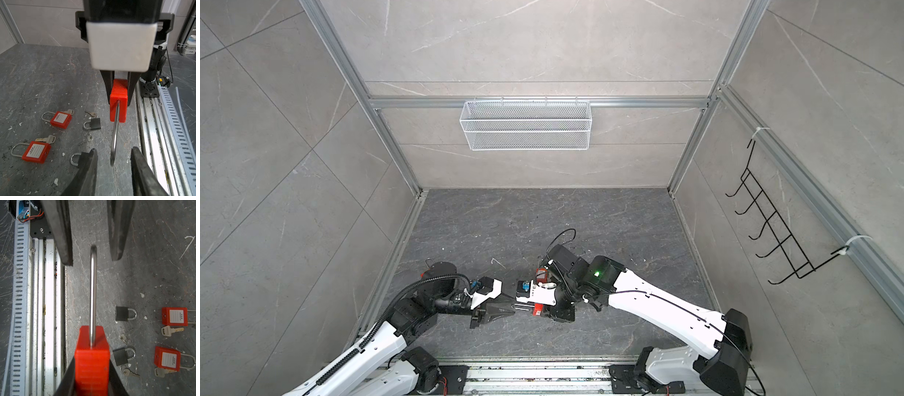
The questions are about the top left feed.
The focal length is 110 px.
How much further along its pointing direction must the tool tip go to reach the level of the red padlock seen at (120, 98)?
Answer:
around 1.9 in
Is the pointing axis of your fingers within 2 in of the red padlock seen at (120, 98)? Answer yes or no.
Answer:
yes
